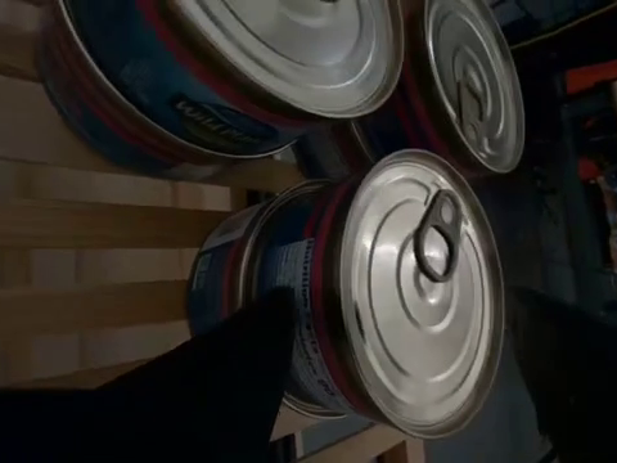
Is the tin at [237, 71] higher or lower than the gripper's aim point in the wrist camera, and by what distance?
=> up 2.3 in
Horizontal and vertical move so the jaws point at the printed label at [291, 259]?
=> left 1.2 in, then up 0.4 in
I'm aiming for the tin at [237, 71]: left or right from here?
=> left
